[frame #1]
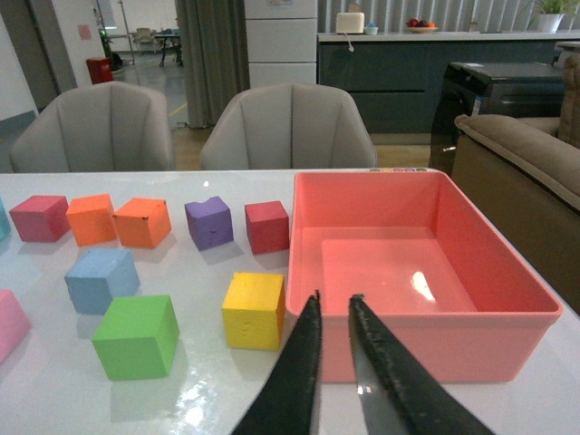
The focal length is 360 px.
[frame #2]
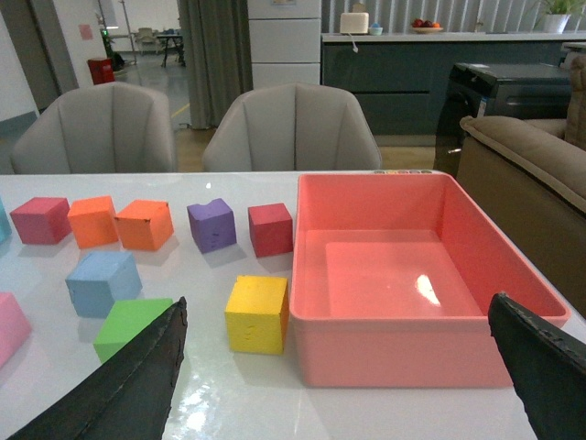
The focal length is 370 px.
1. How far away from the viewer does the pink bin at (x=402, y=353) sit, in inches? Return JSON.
{"estimate_in": 13}
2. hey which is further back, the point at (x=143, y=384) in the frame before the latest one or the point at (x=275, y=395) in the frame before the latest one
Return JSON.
{"estimate": "point at (x=143, y=384) in the frame before the latest one"}
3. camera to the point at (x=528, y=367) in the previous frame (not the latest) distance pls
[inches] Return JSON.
{"estimate_in": 15}
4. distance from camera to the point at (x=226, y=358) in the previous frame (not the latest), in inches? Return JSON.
{"estimate_in": 16}
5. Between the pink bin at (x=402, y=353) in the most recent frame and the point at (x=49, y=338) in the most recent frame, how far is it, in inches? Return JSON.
{"estimate_in": 16}
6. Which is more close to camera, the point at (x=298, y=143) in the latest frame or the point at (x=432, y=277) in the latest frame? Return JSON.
{"estimate": "point at (x=432, y=277) in the latest frame"}
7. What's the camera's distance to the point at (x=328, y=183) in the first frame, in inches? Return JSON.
{"estimate_in": 23}
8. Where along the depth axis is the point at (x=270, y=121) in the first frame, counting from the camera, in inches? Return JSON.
{"estimate_in": 42}
